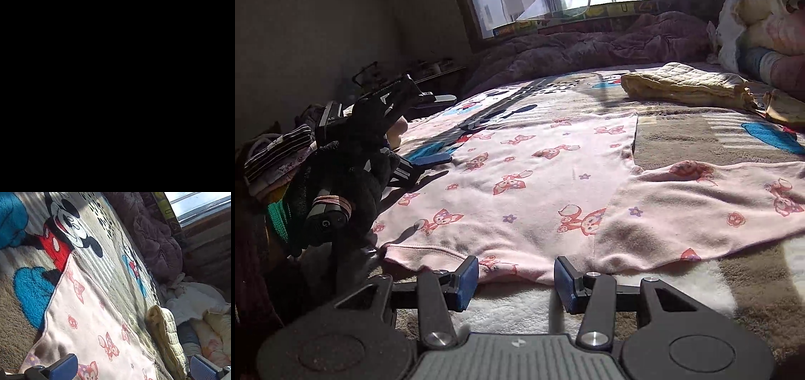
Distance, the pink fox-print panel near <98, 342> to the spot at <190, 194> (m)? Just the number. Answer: 1.70
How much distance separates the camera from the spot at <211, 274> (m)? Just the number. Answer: 1.78
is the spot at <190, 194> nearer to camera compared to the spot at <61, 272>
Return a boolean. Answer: false
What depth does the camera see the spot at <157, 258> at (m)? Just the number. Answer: 1.38
